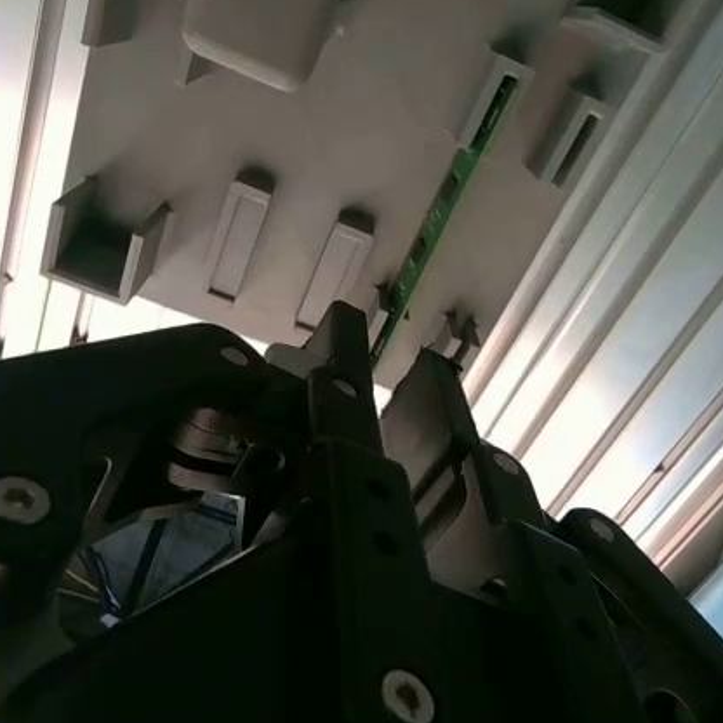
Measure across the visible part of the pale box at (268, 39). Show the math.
True size ≈ 3.1 cm
Edge pixels: (185, 39), (325, 39)
Size in the image = 325 − 185 = 140 px
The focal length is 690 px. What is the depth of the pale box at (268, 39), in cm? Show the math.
Distance from the camera = focal length × true size / size in the image = 690 × 3.1 / 140 = 15.3 cm
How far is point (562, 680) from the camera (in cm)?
7.6
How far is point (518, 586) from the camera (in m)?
0.093
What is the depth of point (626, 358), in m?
0.345
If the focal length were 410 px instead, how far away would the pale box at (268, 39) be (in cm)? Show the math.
Distance from the camera = focal length × true size / size in the image = 410 × 3.1 / 140 = 9.1 cm
